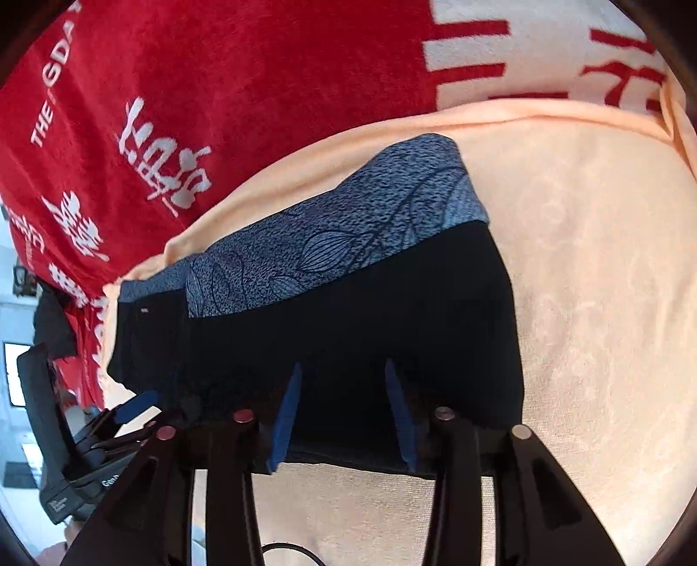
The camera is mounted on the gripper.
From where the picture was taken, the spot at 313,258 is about 0.148m away.
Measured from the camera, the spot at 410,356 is 0.123m away.
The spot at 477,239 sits 0.124m from the camera.
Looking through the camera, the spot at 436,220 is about 0.129m away.
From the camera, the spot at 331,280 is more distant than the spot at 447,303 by 0.022m.
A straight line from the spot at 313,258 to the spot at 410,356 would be 0.074m long.
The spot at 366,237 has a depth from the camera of 0.138m.
